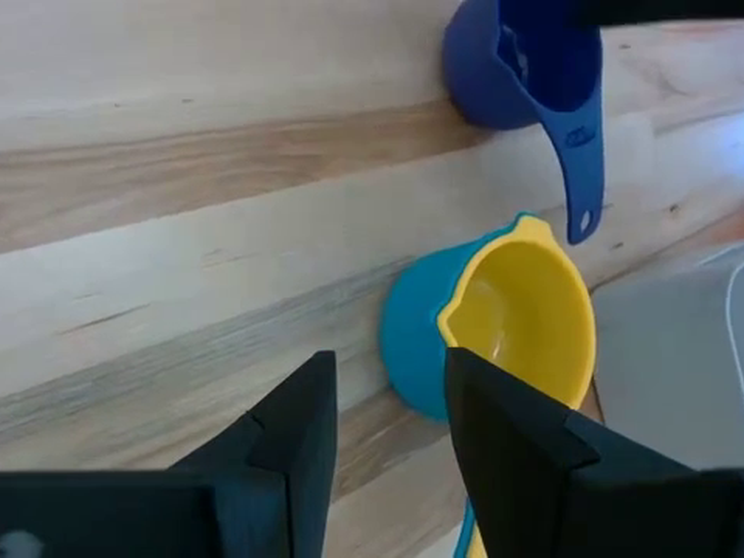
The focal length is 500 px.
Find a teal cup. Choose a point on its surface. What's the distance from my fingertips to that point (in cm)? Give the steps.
Where the fingertips would meet: at (390, 371), depth ≈ 11.0 cm
Teal cup: at (409, 349), depth ≈ 20.5 cm
Forward = object depth - fingertip depth = 20.5 - 11.0 = 9.5 cm
Right of the fingertips ≈ 1.7 cm
Down from the fingertips ≈ 0.8 cm
Total distance = sqrt(forward^2 + right^2 + down^2) = sqrt(9.5^2 + 1.7^2 + 0.8^2) = 9.7 cm
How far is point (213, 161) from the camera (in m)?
0.20
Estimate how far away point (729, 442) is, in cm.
23.9
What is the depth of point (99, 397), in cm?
17.0
